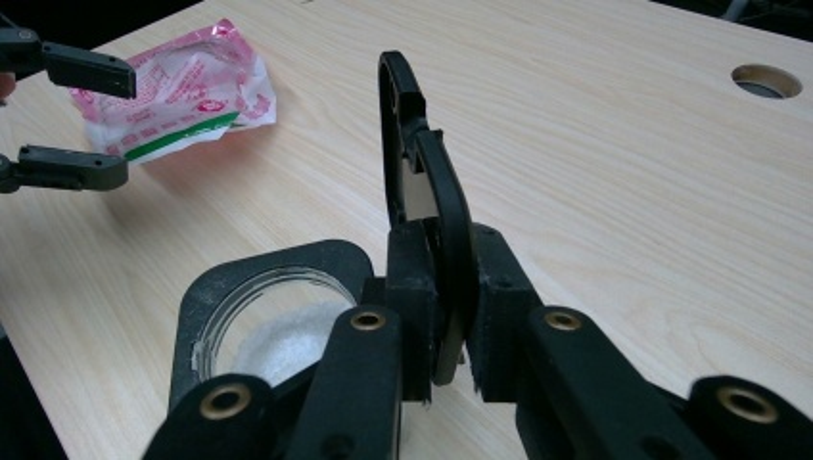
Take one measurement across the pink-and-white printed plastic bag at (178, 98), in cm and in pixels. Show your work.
Real size ≈ 14.1 cm
Opposite edges: (89, 134), (264, 64)
Apparent size = sqrt((264 - 89)^2 + (134 - 64)^2) = 188 px
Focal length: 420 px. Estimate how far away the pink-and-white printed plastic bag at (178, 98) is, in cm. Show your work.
Depth = focal length * real size / apparent size = 420 * 14.1 / 188 = 31.5 cm
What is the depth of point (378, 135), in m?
0.328
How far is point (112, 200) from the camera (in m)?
0.307
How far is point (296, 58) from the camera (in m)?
0.408
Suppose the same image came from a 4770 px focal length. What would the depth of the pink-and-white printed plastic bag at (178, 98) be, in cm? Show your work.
Depth = focal length * real size / apparent size = 4770 * 14.1 / 188 = 357.8 cm
